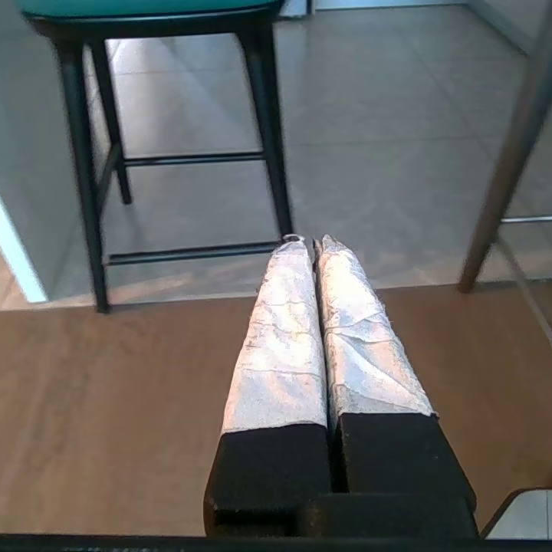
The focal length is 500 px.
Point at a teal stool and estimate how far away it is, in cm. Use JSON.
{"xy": [77, 24], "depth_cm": 63.2}
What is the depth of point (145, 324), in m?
0.986
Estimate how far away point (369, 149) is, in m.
1.441
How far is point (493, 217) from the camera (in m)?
0.880
